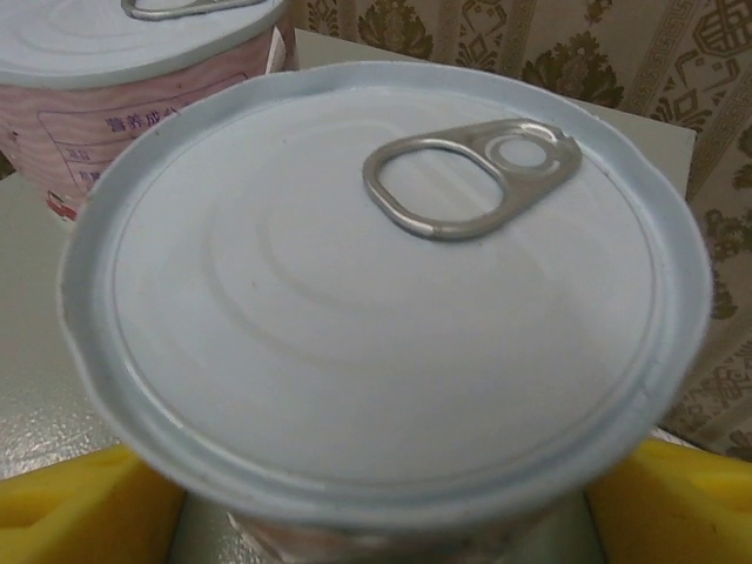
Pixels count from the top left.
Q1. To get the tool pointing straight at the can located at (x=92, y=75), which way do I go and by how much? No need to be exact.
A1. 0.05 meters to the left, then 0.07 meters up

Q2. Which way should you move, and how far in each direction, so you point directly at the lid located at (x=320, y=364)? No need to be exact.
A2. 0.01 meters to the left, then 0.04 meters up

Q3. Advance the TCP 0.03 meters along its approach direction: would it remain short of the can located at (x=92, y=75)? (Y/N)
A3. N

